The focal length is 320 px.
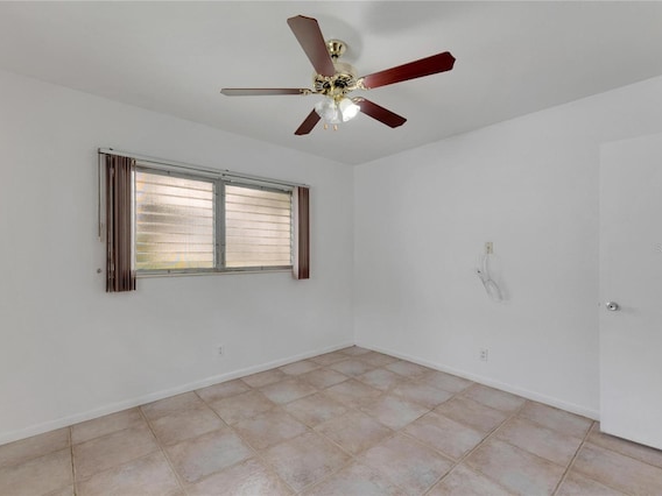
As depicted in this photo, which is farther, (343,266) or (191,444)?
(343,266)

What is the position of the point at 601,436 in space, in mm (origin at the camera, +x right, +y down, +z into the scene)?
(1953, 1359, 2382)

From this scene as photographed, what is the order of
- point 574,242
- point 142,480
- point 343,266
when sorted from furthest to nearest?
point 343,266 → point 574,242 → point 142,480

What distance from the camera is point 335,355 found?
4170 millimetres

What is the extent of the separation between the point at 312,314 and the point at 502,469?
8.32 ft

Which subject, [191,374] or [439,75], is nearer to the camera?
[439,75]

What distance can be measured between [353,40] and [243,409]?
286cm

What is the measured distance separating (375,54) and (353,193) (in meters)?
2.68

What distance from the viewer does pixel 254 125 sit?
3.17m

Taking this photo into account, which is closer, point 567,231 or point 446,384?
point 567,231

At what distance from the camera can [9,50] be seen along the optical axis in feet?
6.54

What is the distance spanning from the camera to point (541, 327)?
292 cm

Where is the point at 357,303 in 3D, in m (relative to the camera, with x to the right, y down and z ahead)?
(0.37, 0.79, 4.63)

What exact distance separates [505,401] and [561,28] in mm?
2828

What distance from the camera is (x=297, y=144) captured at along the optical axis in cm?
376

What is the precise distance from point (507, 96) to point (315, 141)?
1878 millimetres

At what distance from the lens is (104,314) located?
2622 mm

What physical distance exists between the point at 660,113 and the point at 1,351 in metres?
4.96

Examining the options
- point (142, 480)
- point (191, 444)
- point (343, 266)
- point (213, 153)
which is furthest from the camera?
point (343, 266)

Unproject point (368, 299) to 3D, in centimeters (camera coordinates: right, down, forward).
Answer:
(52, 71, 447)

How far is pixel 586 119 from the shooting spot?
2669 millimetres

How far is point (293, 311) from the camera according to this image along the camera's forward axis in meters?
3.92

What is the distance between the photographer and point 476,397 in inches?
118
